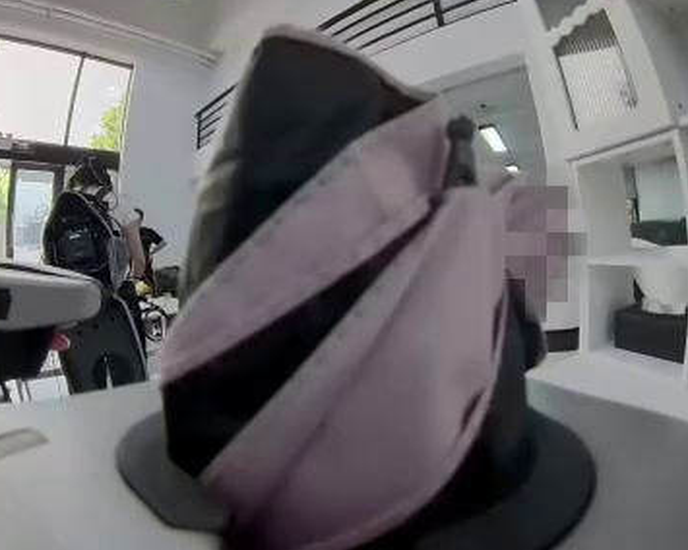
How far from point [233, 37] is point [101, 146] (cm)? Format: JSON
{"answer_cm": 269.6}

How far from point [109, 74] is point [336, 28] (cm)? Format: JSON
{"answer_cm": 368.2}

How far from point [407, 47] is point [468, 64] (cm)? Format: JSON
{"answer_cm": 58.2}

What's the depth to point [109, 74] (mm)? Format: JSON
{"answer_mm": 3139}

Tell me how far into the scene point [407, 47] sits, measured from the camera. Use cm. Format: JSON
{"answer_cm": 195.7}

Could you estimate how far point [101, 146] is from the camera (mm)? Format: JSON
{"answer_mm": 3354}

